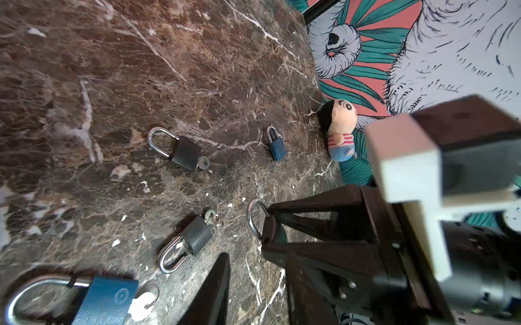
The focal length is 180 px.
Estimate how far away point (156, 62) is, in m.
0.218
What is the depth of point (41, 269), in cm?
13.0
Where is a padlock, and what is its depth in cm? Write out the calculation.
Position in the image: (277, 148)
Endpoints: (269, 126), (281, 158)
Apparent span = √((281 − 269)² + (158 − 126)²) = 34 px
Physical span ≈ 6.6 cm
Depth = focal length × physical span / apparent span = 180 × 6.6 / 34 = 34.9 cm
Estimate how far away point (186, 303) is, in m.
0.197
